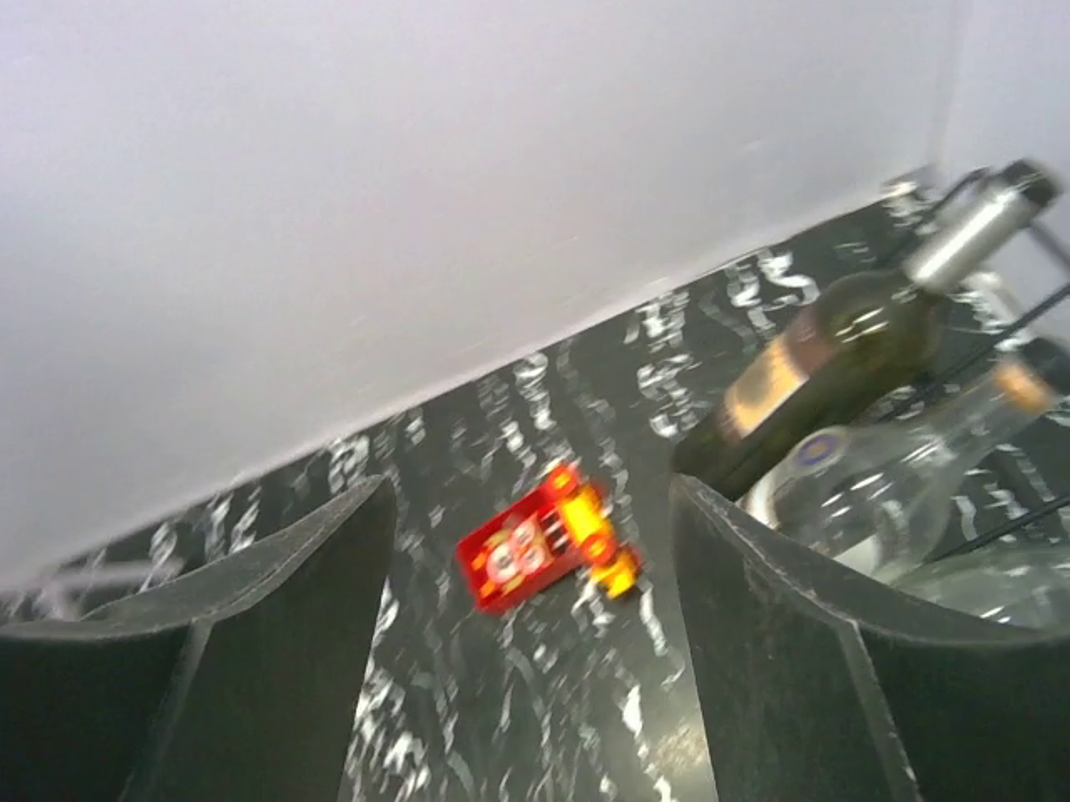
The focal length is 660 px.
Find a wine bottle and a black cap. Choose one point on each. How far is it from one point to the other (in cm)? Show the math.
Wine bottle: at (866, 335), depth ≈ 37.0 cm
Black cap: at (1024, 174), depth ≈ 31.1 cm
Difference in the image plane ≈ 8.5 cm
Depth difference = 37.0 − 31.1 = 5.9 cm
Distance = √(difference in the image plane² + depth difference²) = √(8.5² + 5.9²) = 10.3 cm
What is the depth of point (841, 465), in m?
0.354
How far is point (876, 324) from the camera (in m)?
0.367
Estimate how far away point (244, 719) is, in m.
0.074
